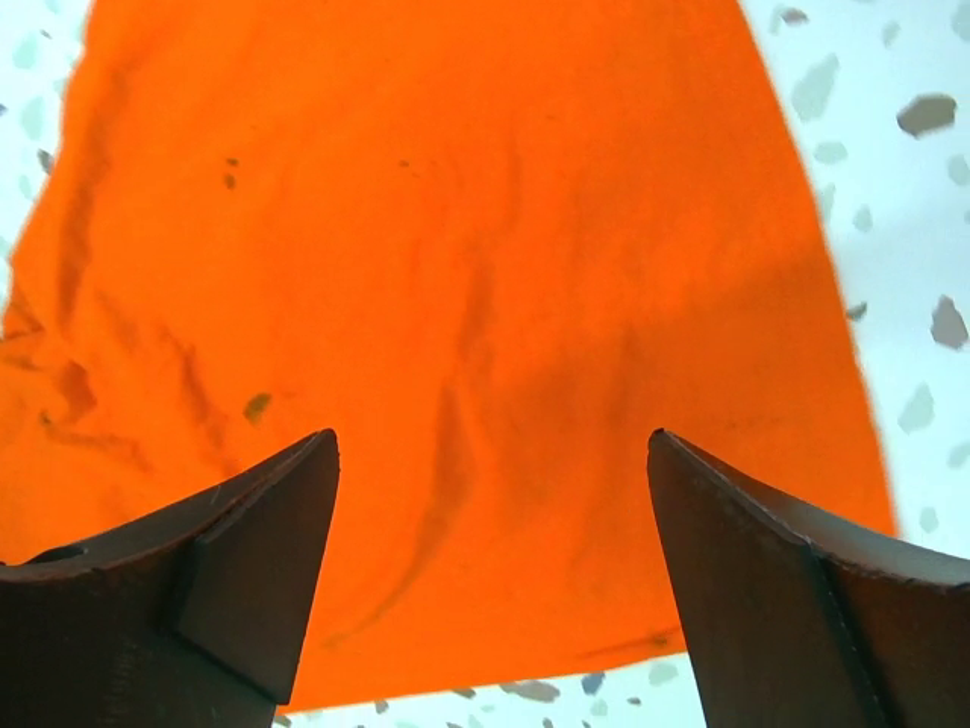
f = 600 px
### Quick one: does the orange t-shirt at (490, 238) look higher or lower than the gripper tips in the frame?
higher

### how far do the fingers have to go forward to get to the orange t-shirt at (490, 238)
13.7 centimetres

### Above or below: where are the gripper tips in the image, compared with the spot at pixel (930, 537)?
above

